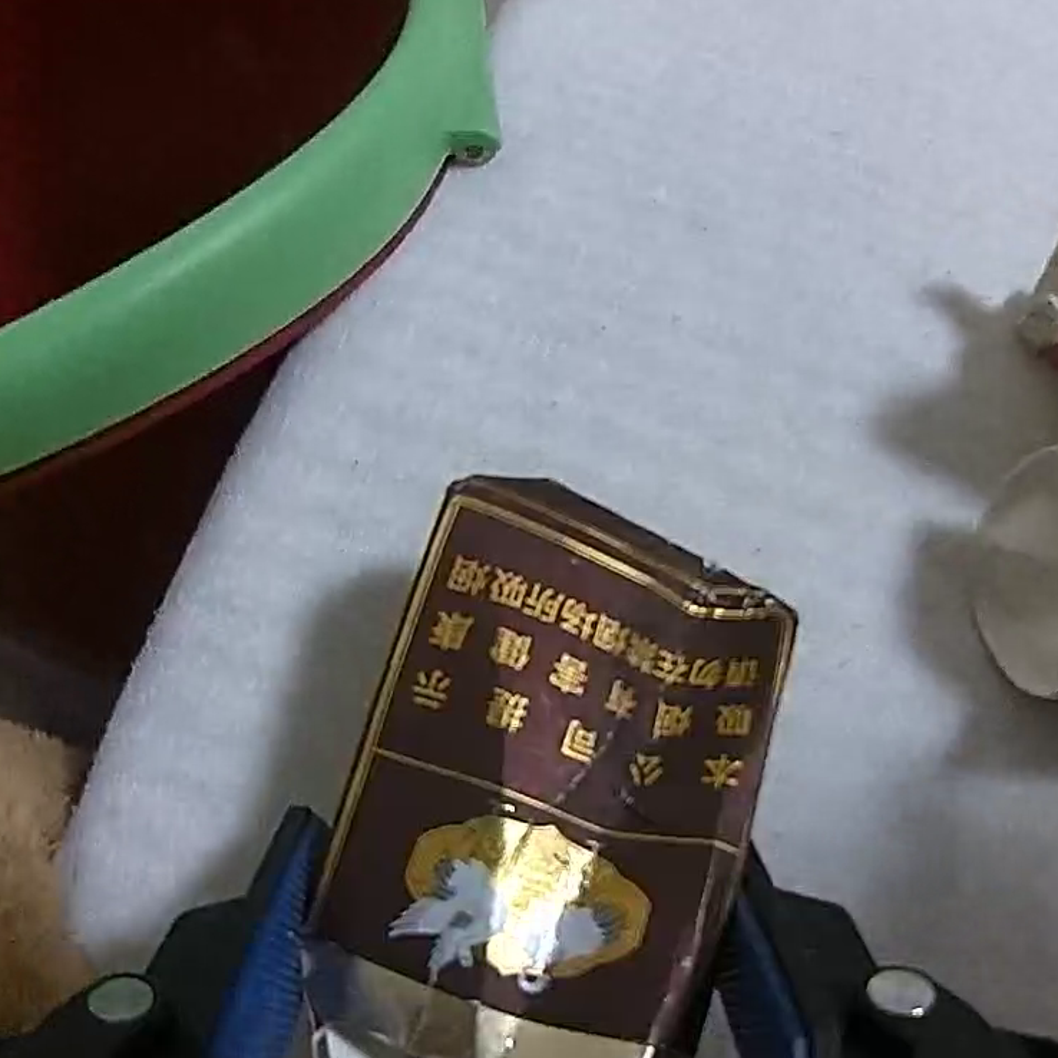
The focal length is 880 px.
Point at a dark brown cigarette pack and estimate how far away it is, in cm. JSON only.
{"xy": [539, 840], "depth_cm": 10.0}
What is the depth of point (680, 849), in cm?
9.8
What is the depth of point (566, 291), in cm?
16.4
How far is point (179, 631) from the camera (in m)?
0.14
